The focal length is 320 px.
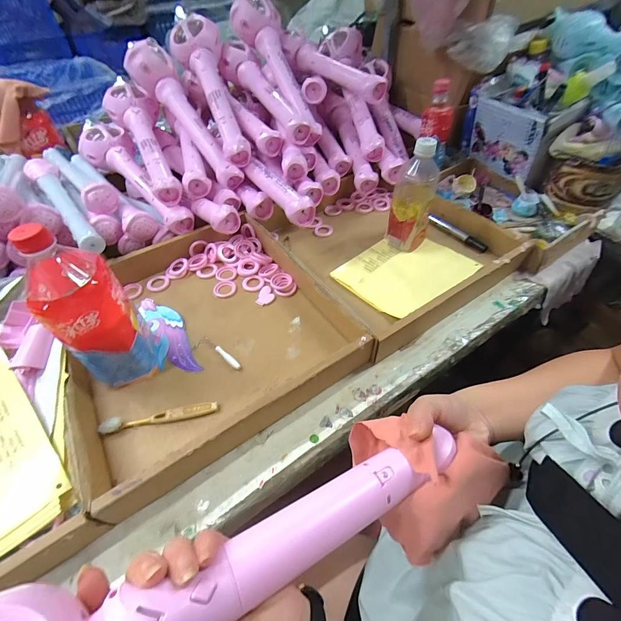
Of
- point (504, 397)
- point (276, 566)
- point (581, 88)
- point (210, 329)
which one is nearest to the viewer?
point (276, 566)

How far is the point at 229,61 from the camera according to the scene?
2.218ft

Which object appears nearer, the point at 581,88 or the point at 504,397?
the point at 504,397

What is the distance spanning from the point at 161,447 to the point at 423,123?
748 mm

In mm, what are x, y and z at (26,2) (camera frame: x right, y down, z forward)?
(-1198, -1302, 1363)

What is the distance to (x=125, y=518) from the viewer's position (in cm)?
34.4

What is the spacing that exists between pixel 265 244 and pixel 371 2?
0.63 m

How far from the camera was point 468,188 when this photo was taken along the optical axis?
0.71 m

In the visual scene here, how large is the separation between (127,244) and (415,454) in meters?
0.57

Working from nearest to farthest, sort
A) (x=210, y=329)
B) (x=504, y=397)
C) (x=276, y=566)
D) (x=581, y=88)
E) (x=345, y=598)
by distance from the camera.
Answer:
(x=276, y=566), (x=504, y=397), (x=345, y=598), (x=210, y=329), (x=581, y=88)

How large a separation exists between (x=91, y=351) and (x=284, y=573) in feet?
1.05

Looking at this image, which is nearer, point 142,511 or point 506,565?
point 506,565

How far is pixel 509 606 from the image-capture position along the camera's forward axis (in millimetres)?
193

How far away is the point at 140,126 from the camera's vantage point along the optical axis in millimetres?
620

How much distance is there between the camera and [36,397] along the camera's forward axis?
0.39m

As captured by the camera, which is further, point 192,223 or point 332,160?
point 332,160

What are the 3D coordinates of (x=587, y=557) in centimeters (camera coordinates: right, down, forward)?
(15.6, 13.9, 18.3)

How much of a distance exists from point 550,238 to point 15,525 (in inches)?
32.48

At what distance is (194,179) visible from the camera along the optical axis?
55.9 centimetres

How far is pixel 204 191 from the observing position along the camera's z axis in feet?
1.90

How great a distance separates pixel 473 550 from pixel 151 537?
0.30 meters

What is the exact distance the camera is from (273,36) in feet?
2.17

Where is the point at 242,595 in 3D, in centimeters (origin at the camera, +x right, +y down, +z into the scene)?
(-3.8, 16.0, 18.4)
